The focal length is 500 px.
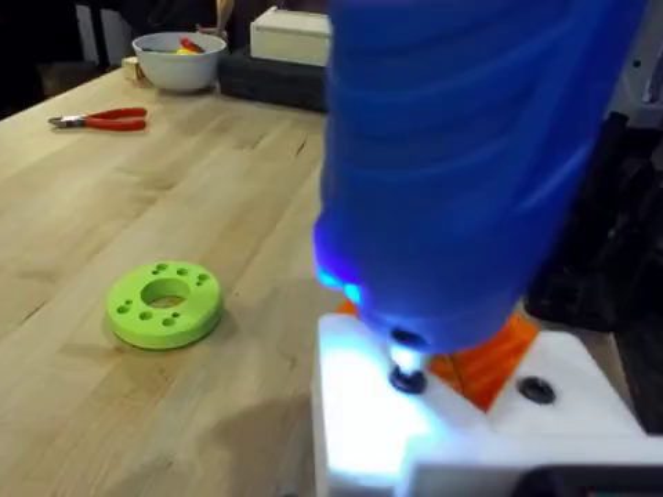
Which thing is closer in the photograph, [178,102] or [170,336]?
[170,336]

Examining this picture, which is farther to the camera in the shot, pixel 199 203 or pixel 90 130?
pixel 90 130

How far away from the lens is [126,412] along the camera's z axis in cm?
31.9

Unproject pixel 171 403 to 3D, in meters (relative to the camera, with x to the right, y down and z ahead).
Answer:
(-0.107, 0.104, 0.328)

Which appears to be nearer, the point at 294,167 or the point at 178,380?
the point at 178,380

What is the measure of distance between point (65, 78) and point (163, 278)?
2246 millimetres

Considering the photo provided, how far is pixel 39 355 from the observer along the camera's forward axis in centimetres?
35.0

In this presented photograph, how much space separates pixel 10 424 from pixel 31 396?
0.072ft

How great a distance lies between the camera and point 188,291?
39.9 centimetres

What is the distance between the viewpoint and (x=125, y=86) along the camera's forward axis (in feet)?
2.773

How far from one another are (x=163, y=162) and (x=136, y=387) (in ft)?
1.174

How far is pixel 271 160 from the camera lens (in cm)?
65.0

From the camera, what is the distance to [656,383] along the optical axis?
147.2 cm

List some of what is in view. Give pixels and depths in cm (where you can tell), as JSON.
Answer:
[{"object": "white bowl", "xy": [178, 58], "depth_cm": 76.8}, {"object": "green ring", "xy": [163, 303]}]

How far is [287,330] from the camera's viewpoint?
0.397 metres

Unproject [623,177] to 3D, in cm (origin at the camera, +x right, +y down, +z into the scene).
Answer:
(22.8, -5.6, 41.4)

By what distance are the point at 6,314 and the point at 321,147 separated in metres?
0.447

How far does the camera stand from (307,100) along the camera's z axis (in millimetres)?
798
